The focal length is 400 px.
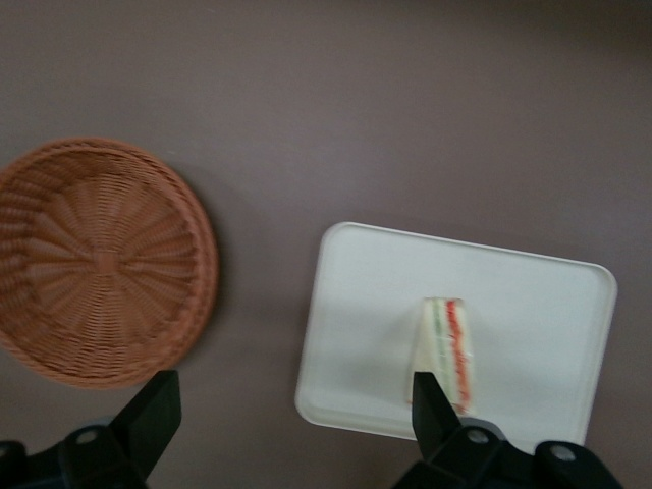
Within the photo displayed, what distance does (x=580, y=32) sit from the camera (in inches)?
19.26

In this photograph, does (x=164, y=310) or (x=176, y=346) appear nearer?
(x=176, y=346)

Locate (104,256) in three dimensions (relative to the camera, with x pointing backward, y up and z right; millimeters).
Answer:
(-494, -8, -282)

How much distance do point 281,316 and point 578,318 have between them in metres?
0.38

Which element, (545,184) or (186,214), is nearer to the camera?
(186,214)

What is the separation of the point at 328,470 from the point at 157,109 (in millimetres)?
518

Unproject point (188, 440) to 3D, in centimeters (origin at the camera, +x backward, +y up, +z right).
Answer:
(-52.0, -25.3, -18.5)

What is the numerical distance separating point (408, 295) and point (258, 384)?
0.744ft

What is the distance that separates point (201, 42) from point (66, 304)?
37.2cm

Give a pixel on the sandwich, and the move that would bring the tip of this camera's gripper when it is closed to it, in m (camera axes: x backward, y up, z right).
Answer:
(444,340), offset (-0.301, -0.055, 0.149)

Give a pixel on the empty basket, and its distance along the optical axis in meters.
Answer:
(96, 260), 0.495 meters

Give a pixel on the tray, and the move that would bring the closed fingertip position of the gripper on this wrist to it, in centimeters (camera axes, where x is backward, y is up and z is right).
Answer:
(367, 306), offset (-34.5, -2.0, 6.1)

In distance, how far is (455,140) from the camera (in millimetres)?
498

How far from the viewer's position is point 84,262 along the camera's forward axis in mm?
495

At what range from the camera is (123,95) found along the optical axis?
496 mm

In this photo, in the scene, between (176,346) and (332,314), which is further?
(332,314)

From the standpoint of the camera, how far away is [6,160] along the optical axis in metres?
0.50

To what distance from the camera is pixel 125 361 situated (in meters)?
0.48

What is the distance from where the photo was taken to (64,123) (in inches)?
19.62

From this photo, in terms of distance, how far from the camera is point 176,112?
49.7cm
